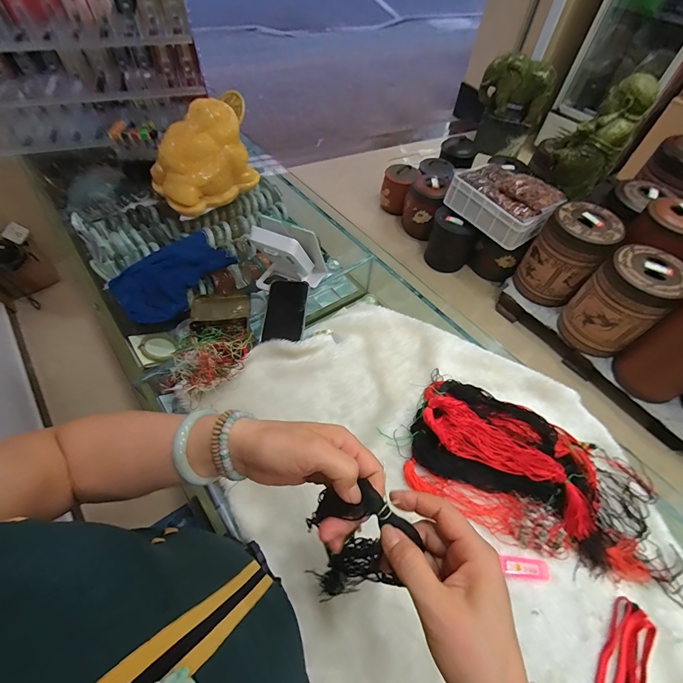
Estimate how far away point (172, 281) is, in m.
0.73
